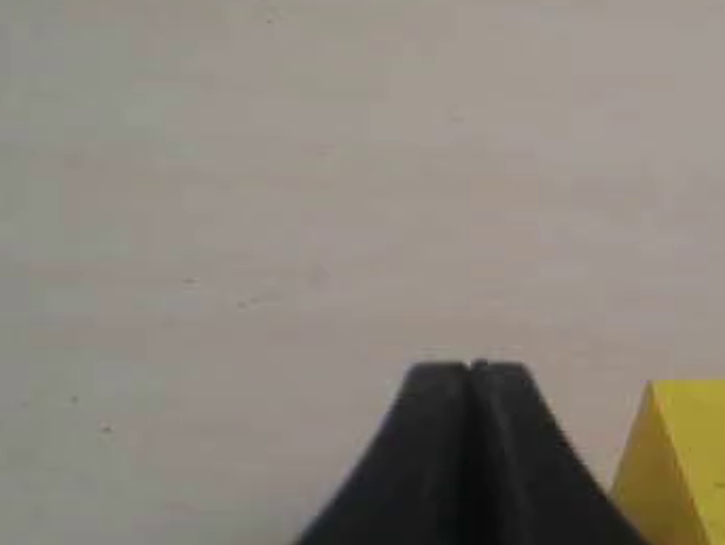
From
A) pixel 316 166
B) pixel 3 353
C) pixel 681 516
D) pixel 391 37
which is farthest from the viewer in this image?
pixel 391 37

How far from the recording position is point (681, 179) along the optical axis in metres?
0.456

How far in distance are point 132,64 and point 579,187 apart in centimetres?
21.6

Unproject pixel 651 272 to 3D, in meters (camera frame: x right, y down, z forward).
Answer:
(0.114, 0.000, 0.405)

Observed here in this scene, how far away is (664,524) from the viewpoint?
0.885ft

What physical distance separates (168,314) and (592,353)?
14.9 centimetres

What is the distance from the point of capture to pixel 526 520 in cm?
8.4

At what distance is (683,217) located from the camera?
434mm

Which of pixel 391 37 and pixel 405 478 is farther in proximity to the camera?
pixel 391 37

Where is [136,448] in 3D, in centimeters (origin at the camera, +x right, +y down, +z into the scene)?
(-6.7, 5.2, 33.2)

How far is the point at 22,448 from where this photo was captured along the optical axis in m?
0.330

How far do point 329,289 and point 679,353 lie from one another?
129 millimetres

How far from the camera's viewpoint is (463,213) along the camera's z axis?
427 millimetres

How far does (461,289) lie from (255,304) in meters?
0.076

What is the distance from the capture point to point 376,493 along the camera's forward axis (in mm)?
89

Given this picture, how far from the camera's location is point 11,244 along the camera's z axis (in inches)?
15.62

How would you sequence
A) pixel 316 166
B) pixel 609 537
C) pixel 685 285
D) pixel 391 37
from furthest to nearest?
pixel 391 37
pixel 316 166
pixel 685 285
pixel 609 537

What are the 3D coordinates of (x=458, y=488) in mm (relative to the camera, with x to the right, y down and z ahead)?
(8, 19, 92)

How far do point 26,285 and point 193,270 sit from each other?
2.21 inches

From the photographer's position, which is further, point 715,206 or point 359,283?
point 715,206

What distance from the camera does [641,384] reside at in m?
0.360

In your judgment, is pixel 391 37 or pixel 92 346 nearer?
pixel 92 346

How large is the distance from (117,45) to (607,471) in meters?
0.313
